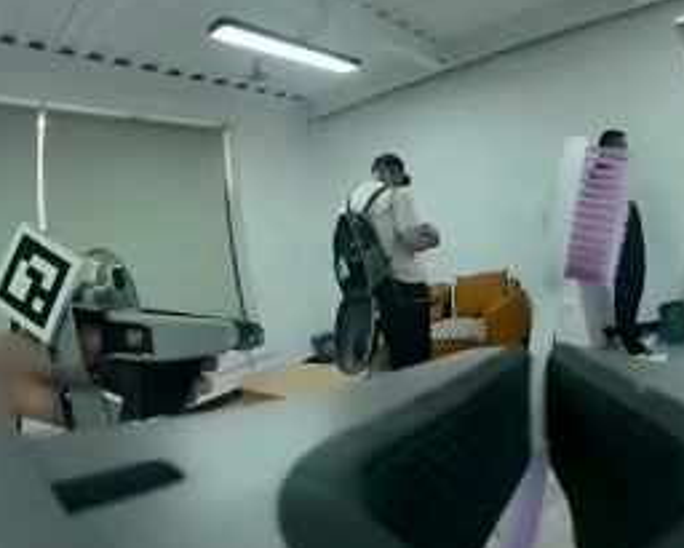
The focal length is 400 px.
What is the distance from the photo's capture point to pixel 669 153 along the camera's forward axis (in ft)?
7.212

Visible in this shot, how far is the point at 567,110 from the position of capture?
2.684m

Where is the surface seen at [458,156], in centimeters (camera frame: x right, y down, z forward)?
(99.0, -103.5, 345.9)

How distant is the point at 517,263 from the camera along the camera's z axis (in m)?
3.278

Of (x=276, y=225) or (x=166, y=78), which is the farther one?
(x=276, y=225)

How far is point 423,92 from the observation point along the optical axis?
141.91 inches

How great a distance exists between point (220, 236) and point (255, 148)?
92.7 centimetres

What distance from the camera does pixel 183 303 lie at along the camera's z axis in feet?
12.936

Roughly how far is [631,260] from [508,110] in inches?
67.24

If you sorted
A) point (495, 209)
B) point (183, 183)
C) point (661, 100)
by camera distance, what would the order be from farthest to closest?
point (183, 183)
point (495, 209)
point (661, 100)

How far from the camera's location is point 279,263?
4455mm

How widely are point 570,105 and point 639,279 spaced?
5.080 ft

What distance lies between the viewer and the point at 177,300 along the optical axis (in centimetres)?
391.1

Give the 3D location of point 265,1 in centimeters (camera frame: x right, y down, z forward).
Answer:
(-62.0, -163.5, 236.1)

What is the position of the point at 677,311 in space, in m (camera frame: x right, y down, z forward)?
(2.173, 0.411, 2.162)

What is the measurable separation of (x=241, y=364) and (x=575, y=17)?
4164mm

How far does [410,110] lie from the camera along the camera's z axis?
3.744m

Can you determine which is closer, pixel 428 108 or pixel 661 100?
pixel 661 100

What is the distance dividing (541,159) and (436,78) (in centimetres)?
131.8

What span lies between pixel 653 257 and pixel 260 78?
129.95 inches

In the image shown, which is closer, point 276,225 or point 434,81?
point 434,81

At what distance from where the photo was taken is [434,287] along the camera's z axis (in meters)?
3.787

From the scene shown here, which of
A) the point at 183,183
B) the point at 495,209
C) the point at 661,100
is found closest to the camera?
the point at 661,100
